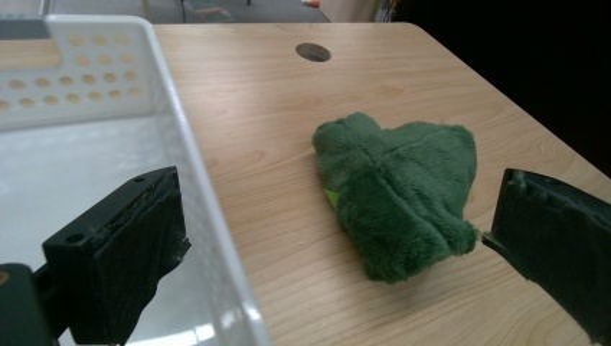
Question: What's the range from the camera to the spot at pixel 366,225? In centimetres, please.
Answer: About 20.6 cm.

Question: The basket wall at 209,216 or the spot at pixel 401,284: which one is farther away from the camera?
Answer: The spot at pixel 401,284.

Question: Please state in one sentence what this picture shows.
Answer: The picture shows a fuzzy green object on a wooden table beside a white plastic basket, with dark gripper fingers at the edges of the view.

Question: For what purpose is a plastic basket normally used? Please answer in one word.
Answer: Storage

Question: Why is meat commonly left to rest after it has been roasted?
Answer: Resting allows the juices to redistribute so that the meat stays moist when it is cut.

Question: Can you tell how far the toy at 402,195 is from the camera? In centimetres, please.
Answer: About 20.0 cm.

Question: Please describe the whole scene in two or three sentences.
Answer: A light wood-grain table holds a soft, dark green, fuzzy item and a white plastic basket with small holes near its rim. Two black gripper fingers enter the view from the left and right sides. A round dark opening is visible in the tabletop towards the back.

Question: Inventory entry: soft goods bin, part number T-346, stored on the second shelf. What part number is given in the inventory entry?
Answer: The part number given is T-346.

